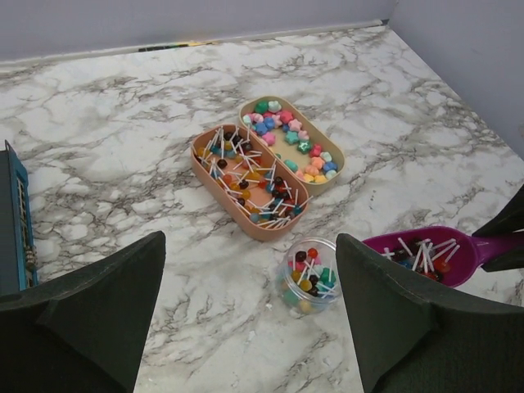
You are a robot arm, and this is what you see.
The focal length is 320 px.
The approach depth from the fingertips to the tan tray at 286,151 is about 32.9 centimeters.
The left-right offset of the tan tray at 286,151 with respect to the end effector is 4.4 centimeters right.
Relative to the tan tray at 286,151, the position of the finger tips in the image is lower.
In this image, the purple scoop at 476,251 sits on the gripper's right.
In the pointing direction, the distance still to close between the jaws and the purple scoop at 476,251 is 6.2 centimeters.
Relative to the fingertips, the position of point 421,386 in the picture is lower.
